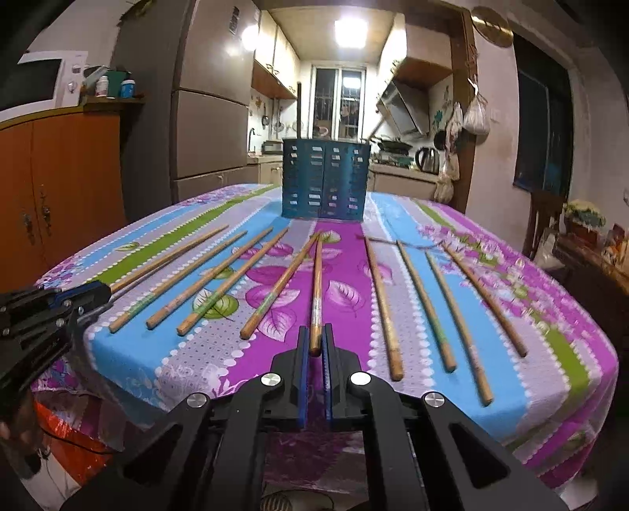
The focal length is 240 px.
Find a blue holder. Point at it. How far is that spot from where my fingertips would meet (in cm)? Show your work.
Where the fingertips would meet: at (315, 334), depth ≈ 12.9 cm
Blue holder: at (326, 181), depth ≈ 37.9 cm
Ahead = object depth − fingertip depth = 37.9 − 12.9 = 25.0 cm
Right of the fingertips ≈ 2.1 cm
Down from the fingertips ≈ -17.9 cm
Straight-line distance = √(ahead² + right² + down²) = √(25.0² + 2.1² + (-17.9)²) = 30.8 cm
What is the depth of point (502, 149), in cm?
102.4
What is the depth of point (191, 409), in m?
0.057
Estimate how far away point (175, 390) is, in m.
0.110
